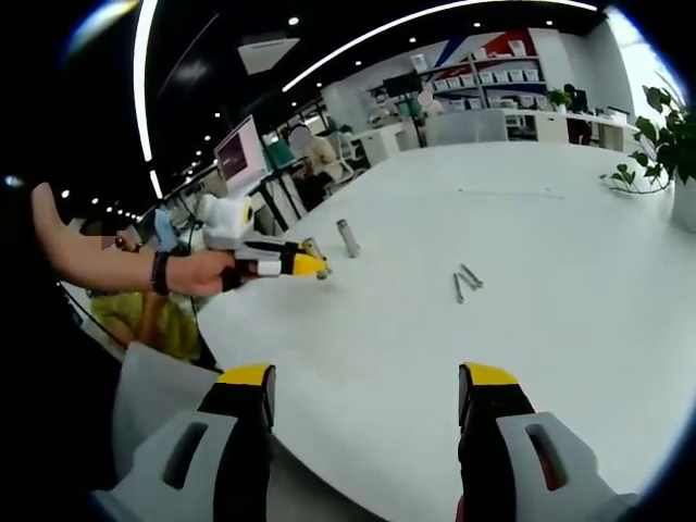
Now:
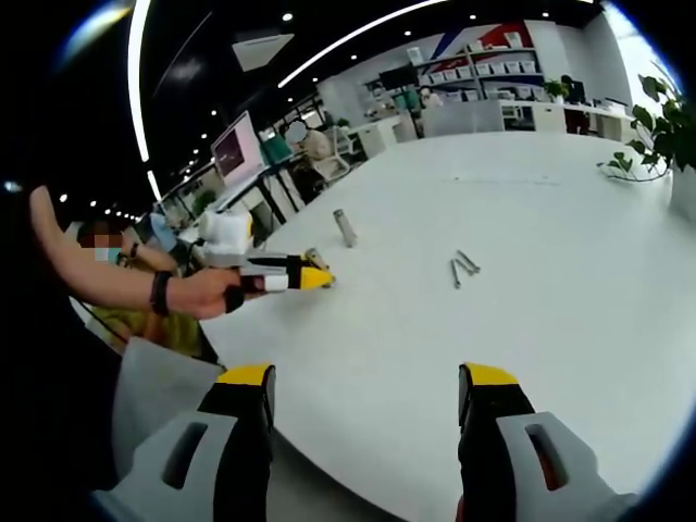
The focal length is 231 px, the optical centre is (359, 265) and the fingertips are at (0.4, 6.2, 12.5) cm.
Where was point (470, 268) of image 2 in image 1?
[473, 282]
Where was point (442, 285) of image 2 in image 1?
[445, 298]
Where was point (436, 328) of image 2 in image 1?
[438, 341]
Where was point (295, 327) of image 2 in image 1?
[295, 329]
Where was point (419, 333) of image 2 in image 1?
[421, 345]
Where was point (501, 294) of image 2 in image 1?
[504, 308]
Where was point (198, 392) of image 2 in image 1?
[197, 395]
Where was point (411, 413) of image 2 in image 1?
[410, 420]
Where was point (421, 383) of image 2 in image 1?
[421, 392]
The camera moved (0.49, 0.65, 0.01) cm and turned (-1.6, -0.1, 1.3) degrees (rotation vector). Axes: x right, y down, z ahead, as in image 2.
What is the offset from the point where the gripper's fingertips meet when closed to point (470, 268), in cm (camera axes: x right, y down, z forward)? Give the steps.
In image 1: (473, 282)
Lens distortion: small
Corrected for the turn = (473, 282) rotated by (1.6, 0.1, -1.3) degrees = (474, 273)
Shift in y = 273 − 268 = 5 px, too small to triangulate
Depth by eye ≈ 27.4 cm
Right of the camera ≈ 14.2 cm
Down from the camera ≈ 0.3 cm
Offset = (right, down, depth) − fingertips = (14.2, 0.3, 27.4) − (0.4, 6.2, 12.5) = (13.8, -5.9, 14.9) cm
Between the fingers? no
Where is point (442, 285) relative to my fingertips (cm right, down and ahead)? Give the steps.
In image 1: (445, 298)
Lens distortion: small
Corrected for the turn = (445, 298) rotated by (1.6, 0.1, -1.3) degrees = (446, 290)
Shift in y = 290 − 285 = 5 px, too small to triangulate
Depth by eye ≈ 27.1 cm
Right of the camera ≈ 10.2 cm
Down from the camera ≈ 2.4 cm
Offset = (right, down, depth) − fingertips = (10.2, 2.4, 27.1) − (0.4, 6.2, 12.5) = (9.8, -3.8, 14.6) cm
Between the fingers? no
